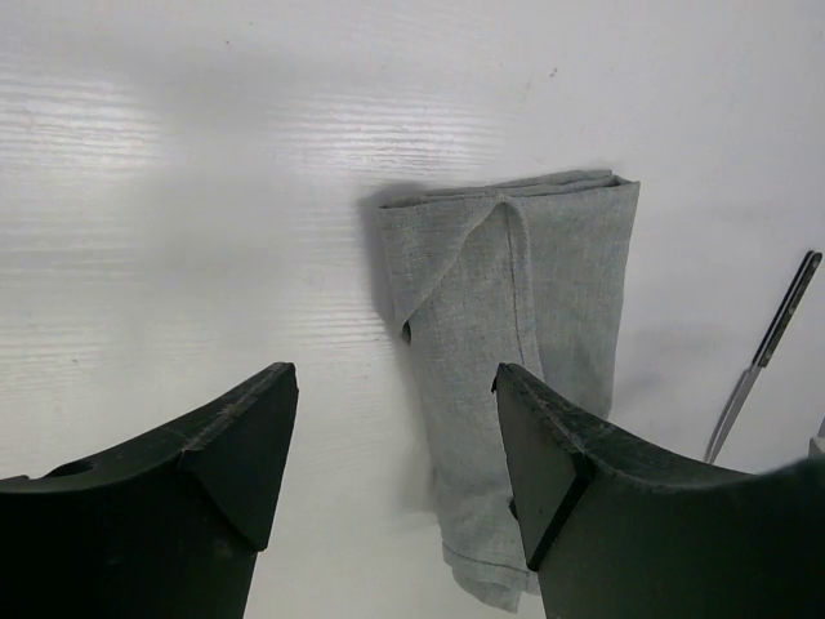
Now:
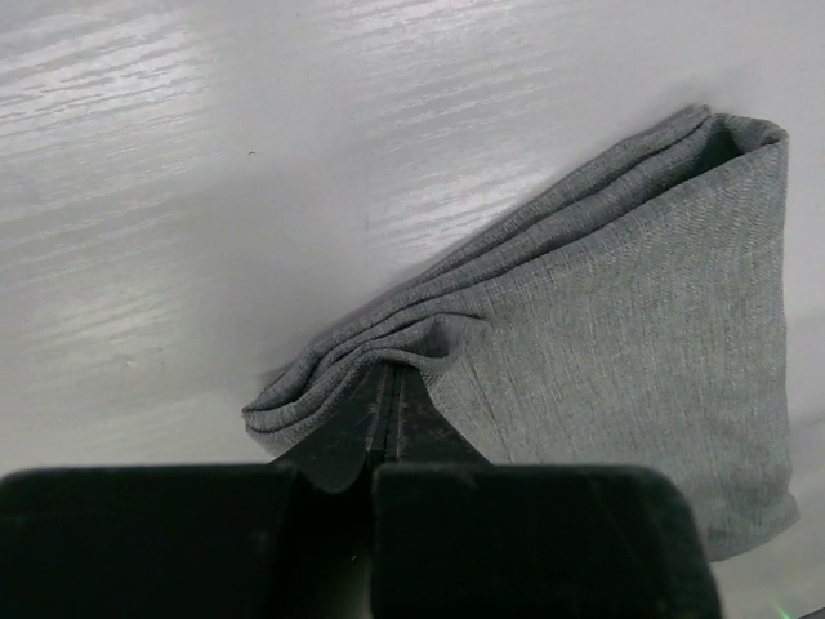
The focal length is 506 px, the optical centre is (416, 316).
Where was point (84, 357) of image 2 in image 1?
[298, 265]
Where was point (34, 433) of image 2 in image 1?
[255, 298]
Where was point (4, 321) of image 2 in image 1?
[279, 237]
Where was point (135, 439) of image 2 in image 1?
[295, 317]
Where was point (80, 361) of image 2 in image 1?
[296, 266]
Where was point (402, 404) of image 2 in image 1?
on the gripper
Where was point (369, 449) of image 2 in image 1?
on the gripper
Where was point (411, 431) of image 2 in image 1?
on the gripper
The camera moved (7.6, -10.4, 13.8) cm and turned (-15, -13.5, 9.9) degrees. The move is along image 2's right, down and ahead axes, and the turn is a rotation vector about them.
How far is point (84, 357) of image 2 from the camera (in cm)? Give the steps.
In image 1: (298, 265)
Lens distortion: small
With the camera's turn undone = (298, 265) rotated by (15, 13.5, -9.9) degrees = (397, 140)
Disparity in x = 397 − 84 = 313 px
Pixels from centre = 397 − 416 = -19 px
Depth = (focal length × move right − pixels from centre × move ahead) ÷ disparity = (506 × 7.6 − (-19) × 13.8) ÷ 313 = (3845.6 − (-262.2)) ÷ 313 = 4107.8 ÷ 313 = 13.1 cm
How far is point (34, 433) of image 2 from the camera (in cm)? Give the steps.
In image 1: (255, 298)
Lens distortion: small
With the camera's turn undone = (255, 298) rotated by (15, 13.5, -9.9) degrees = (364, 183)
Disparity in x = 364 − 34 = 330 px
Pixels from centre = 364 − 416 = -52 px
Depth = (focal length × move right − pixels from centre × move ahead) ÷ disparity = (506 × 7.6 − (-52) × 13.8) ÷ 330 = (3845.6 − (-717.6)) ÷ 330 = 4563.2 ÷ 330 = 13.8 cm
